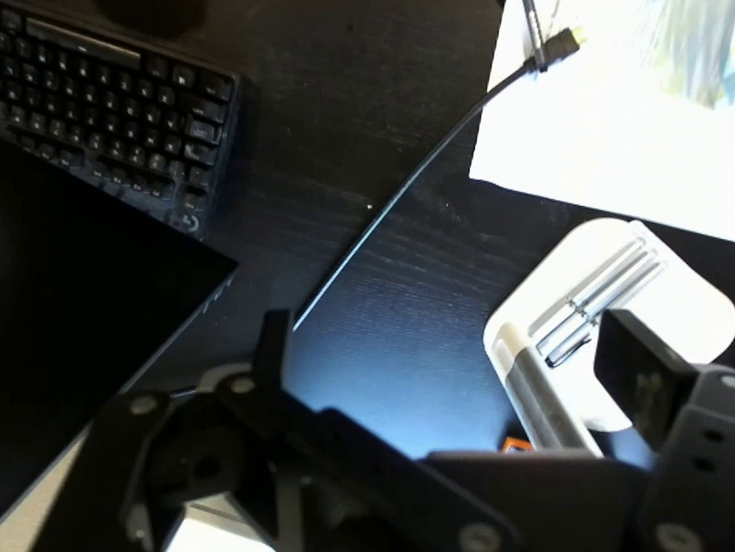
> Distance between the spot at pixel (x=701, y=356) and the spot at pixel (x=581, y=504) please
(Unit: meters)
approx. 0.518 m
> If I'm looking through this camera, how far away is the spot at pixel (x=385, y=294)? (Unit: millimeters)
approx. 551 mm
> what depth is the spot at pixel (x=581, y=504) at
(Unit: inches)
approx. 3.5 in
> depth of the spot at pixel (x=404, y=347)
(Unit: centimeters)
approx. 57.0 cm
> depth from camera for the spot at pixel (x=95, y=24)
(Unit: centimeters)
approx. 48.6 cm
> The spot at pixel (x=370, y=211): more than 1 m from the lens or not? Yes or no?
no
